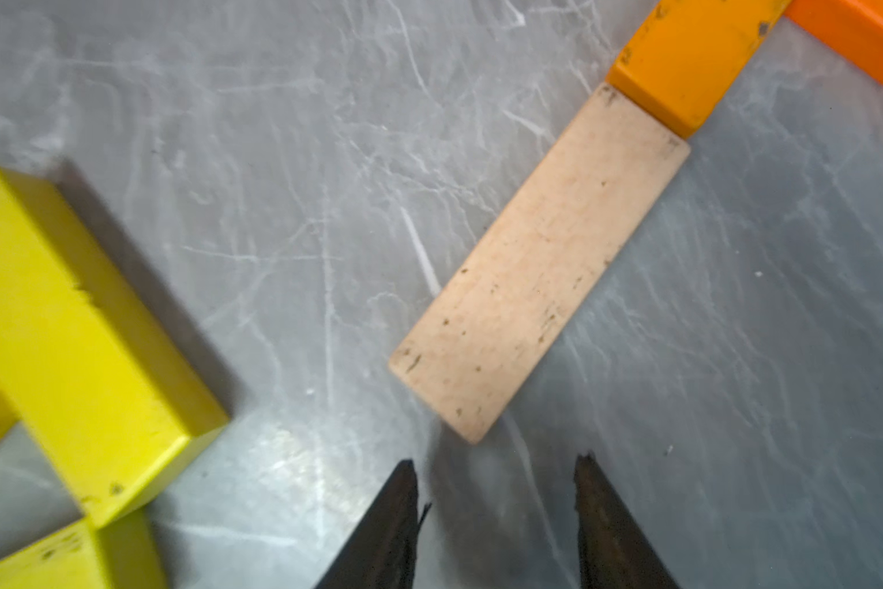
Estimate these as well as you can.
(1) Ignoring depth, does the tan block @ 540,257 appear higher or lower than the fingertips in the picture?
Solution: higher
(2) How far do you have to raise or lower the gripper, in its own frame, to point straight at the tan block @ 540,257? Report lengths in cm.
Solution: 4.4 cm up
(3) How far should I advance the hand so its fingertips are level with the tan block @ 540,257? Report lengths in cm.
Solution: approximately 2.7 cm
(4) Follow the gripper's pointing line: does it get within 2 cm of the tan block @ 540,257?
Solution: no
